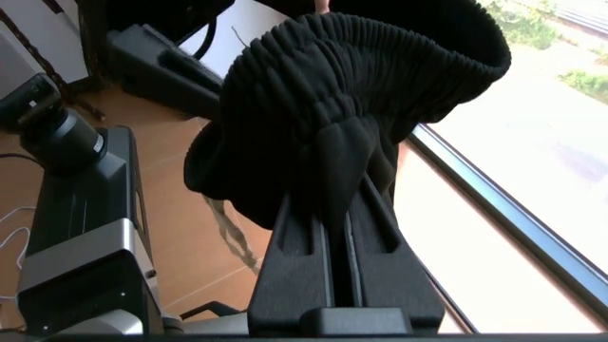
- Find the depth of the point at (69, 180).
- 460mm.
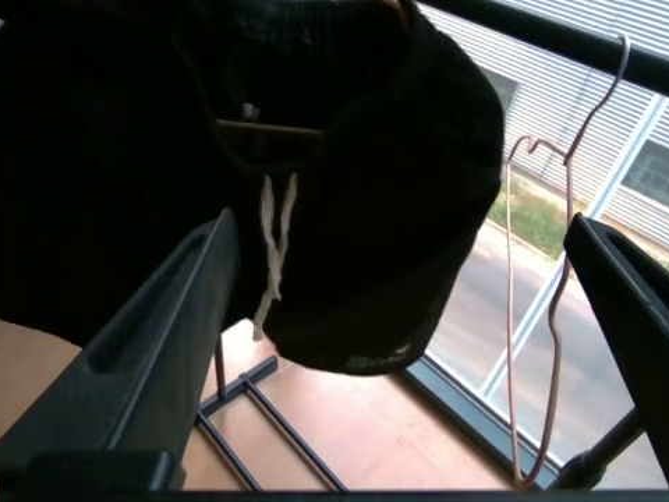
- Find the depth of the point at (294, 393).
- 1311mm.
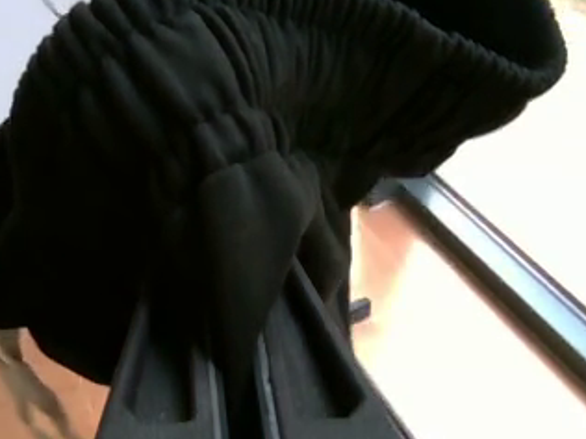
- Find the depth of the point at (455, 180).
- 1631mm.
